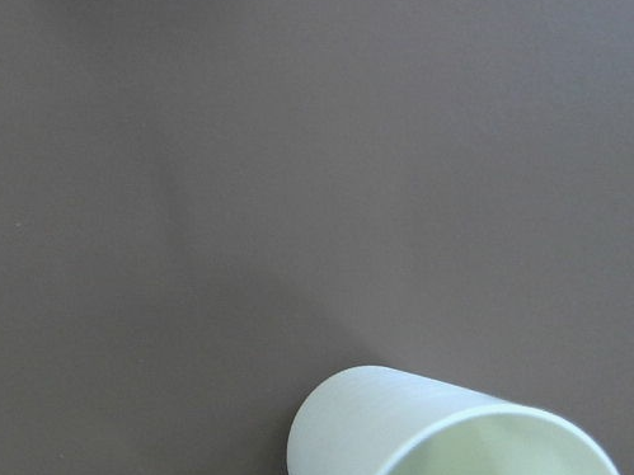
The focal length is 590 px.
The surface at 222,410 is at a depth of 0.21 m.
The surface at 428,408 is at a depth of 0.15 m.
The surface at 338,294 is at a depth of 0.22 m.
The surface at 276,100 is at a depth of 0.21 m.
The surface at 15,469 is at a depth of 0.20 m.
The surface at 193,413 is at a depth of 0.21 m.
